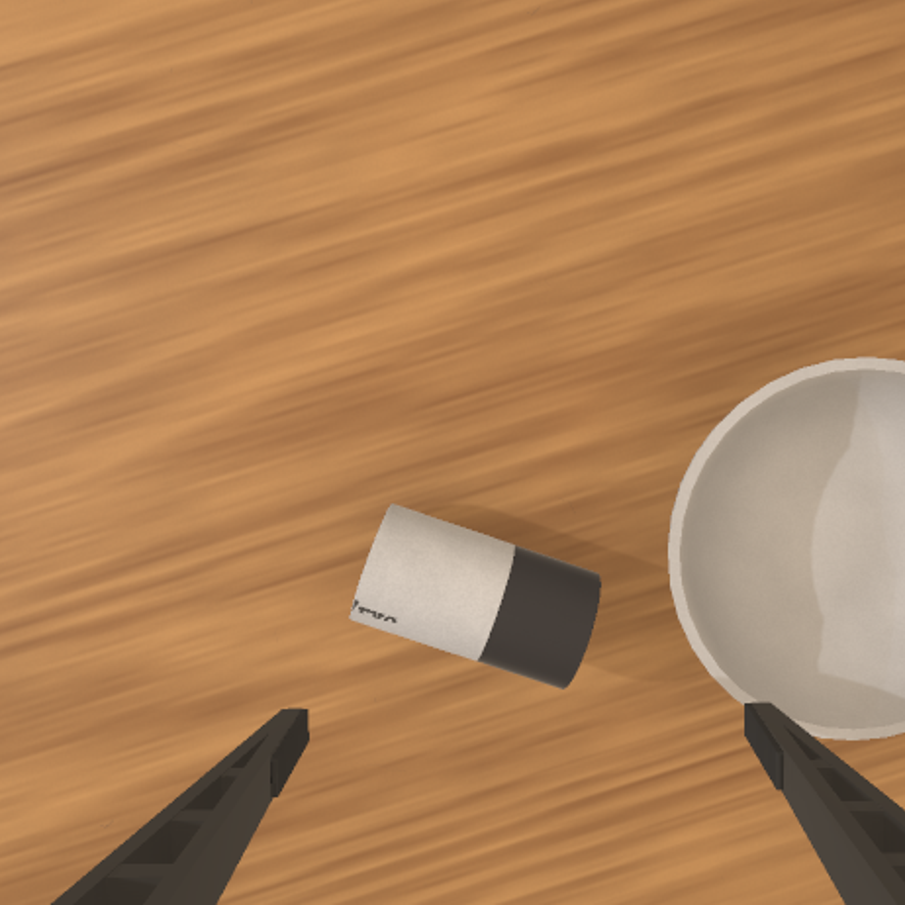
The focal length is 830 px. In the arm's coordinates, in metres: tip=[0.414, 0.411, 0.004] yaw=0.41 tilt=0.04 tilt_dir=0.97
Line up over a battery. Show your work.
Battery: at (476, 596)
Spot straight below the gripper: (518, 626)
Error right in the picture: about -0.011 m
Error up in the picture: about 0.008 m
Picture right, in the arm's axes = (cos(yaw), sin(yaw)) = (cos(0.41), sin(0.41)) = (0.917, 0.399)
Picture up, in the arm's axes = (-sin(yaw), cos(yaw)) = (-0.399, 0.917)
Move = error right * picture right + error up * picture up = -0.011 * (0.917, 0.399) + 0.008 * (-0.399, 0.917) = (-0.013, 0.003) m
Target = tip + move = (0.414, 0.411) + (-0.013, 0.003) = (0.401, 0.414) m
Length of the move = sqrt((-0.013)^2 + 0.003^2) = 0.013 m
Lined up before moving (within 0.02 m)? 0.013 < 0.02, so yes
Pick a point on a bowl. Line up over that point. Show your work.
Bowl: at (858, 547)
Spot straight below the gripper: (518, 626)
Error right in the picture: about 0.101 m
Error up in the picture: about 0.012 m
Picture right, in the arm's axes = (cos(yaw), sin(yaw)) = (cos(0.41), sin(0.41)) = (0.917, 0.399)
Picture up, in the arm's axes = (-sin(yaw), cos(yaw)) = (-0.399, 0.917)
Move = error right * picture right + error up * picture up = 0.101 * (0.917, 0.399) + 0.012 * (-0.399, 0.917) = (0.088, 0.051) m
Target = tip + move = (0.414, 0.411) + (0.088, 0.051) = (0.502, 0.462) m
Length of the move = sqrt(0.088^2 + 0.051^2) = 0.102 m
Lined up before moving (within 0.02 m)? 0.102 >= 0.02, so no
